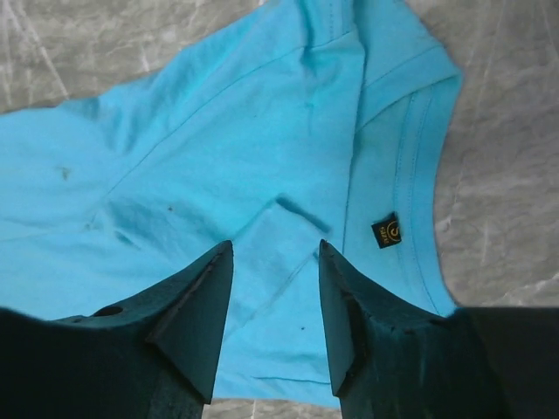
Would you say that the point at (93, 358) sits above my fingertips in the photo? No
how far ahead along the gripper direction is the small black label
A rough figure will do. 0.04 metres
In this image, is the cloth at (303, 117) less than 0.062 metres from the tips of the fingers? No
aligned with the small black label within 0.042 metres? No
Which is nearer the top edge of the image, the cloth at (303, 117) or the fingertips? The cloth at (303, 117)
